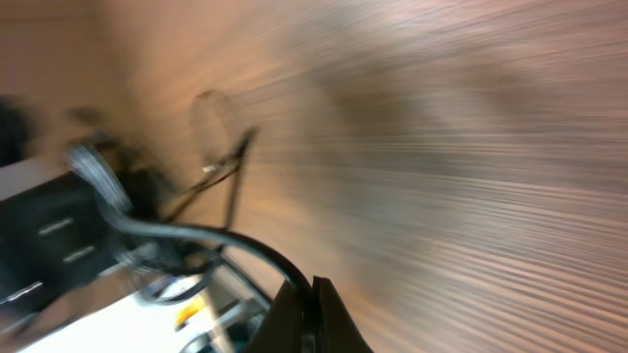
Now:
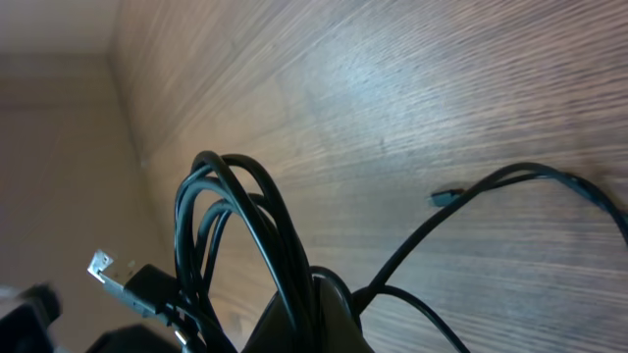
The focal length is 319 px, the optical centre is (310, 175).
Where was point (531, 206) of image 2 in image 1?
[430, 118]
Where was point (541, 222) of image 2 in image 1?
[438, 135]
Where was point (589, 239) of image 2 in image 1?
[476, 152]
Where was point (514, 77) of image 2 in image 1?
out of view
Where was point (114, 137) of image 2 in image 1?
[91, 58]
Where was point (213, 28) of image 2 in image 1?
out of view
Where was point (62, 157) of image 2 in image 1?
[39, 79]
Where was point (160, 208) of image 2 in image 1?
[146, 131]
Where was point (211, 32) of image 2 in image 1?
out of view
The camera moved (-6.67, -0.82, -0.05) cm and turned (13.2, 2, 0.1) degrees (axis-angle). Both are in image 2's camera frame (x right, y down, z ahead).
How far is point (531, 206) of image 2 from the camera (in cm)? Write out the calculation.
In image 1: (430, 118)
Lens distortion: small
Corrected for the turn = (430, 118) rotated by (-13.2, -2, -0.1) degrees = (416, 192)
Disparity in x = 416 - 531 = -115 px
Pixels from centre = 416 - 310 = 106 px
Depth = (focal length × move right - pixels from centre × move ahead) / disparity = (319 × (-6.67) - 106 × (-0.05)) / (-115) = (-2127.73 - (-5.3)) / (-115) = -2122.43 / (-115) = 18.5 cm
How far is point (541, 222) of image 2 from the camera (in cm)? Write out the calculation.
In image 1: (438, 135)
Lens distortion: small
Corrected for the turn = (438, 135) rotated by (-13.2, -2, -0.1) degrees = (425, 209)
Disparity in x = 425 - 541 = -116 px
Pixels from centre = 425 - 310 = 115 px
Depth = (focal length × move right - pixels from centre × move ahead) / disparity = (319 × (-6.67) - 115 × (-0.05)) / (-116) = (-2127.73 - (-5.75)) / (-116) = -2121.98 / (-116) = 18.3 cm
